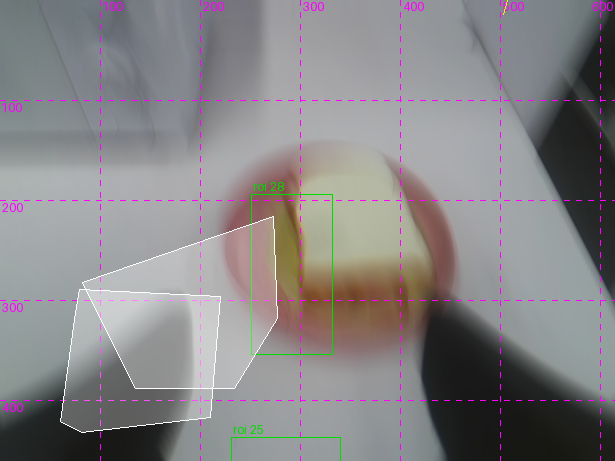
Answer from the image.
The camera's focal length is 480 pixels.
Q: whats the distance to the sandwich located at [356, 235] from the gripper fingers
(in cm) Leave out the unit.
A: 28.1
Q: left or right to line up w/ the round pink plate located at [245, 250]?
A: left
